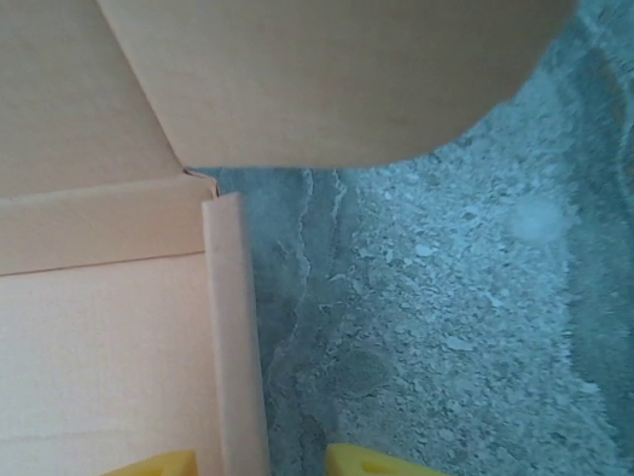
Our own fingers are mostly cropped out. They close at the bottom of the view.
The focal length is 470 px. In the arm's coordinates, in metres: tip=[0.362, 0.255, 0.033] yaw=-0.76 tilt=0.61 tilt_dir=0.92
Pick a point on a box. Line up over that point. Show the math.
Box: pixel (63, 337)
Where the gripper would land: (261, 469)
Gap right in the image ~ -0.049 m
Gap up in the image ~ 0.028 m
Image right, in the arm's axes = (cos(yaw), sin(yaw)) = (cos(-0.76), sin(-0.76)) = (0.725, -0.689)
Image up, in the arm's axes = (-sin(yaw), cos(yaw)) = (0.689, 0.725)
Move = gap right * image right + gap up * image up = -0.049 * (0.725, -0.689) + 0.028 * (0.689, 0.725) = (-0.016, 0.054) m
Target = tip + move = (0.362, 0.255) + (-0.016, 0.054) = (0.346, 0.309) m
Length of the move = sqrt((-0.016)**2 + 0.054**2) = 0.056 m
Already lined up (within 0.02 m)? 0.056 >= 0.02, so no
